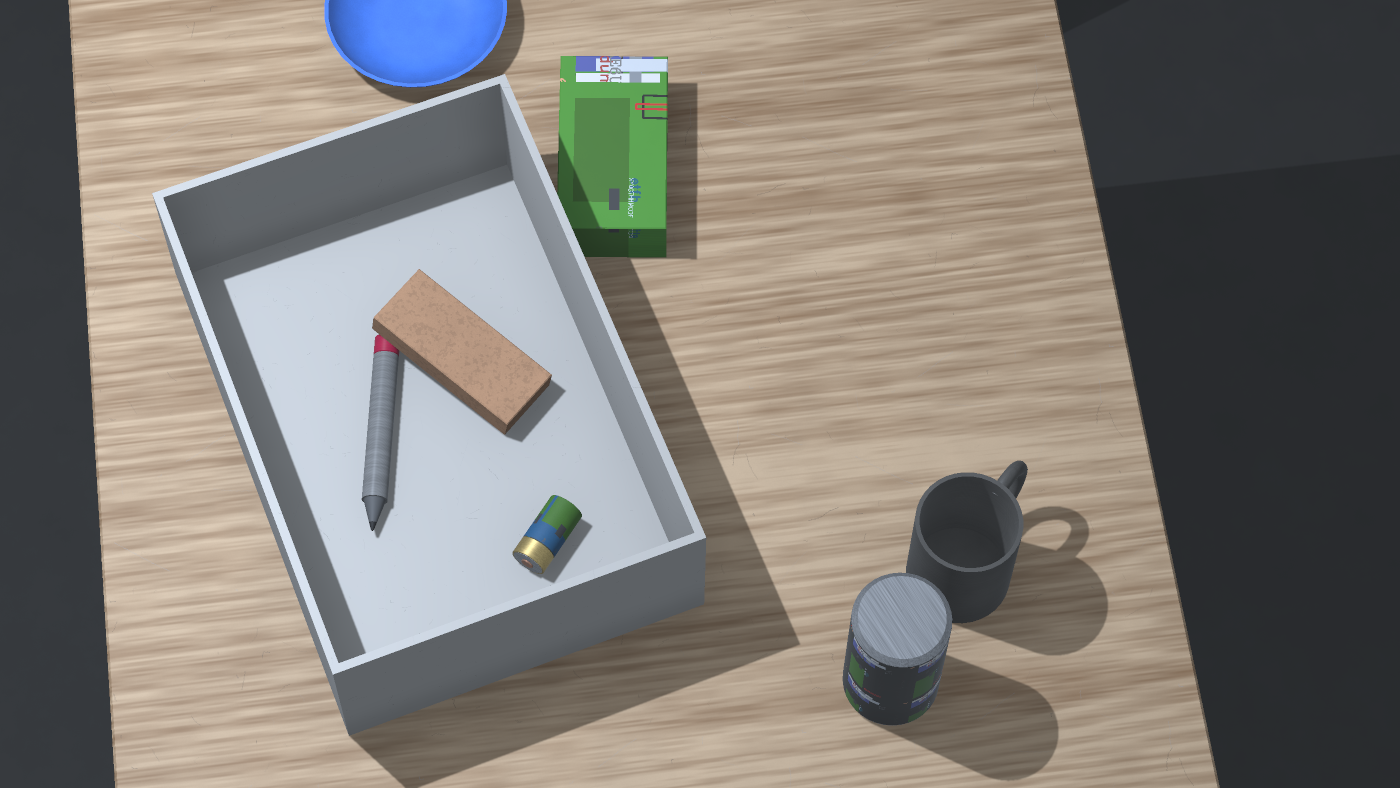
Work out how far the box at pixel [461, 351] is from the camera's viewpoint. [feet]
7.6 ft

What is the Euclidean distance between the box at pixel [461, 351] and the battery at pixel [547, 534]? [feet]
0.5 ft

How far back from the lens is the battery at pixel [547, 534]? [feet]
7.4 ft

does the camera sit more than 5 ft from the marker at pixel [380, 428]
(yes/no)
yes

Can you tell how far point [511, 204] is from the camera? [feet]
7.9 ft

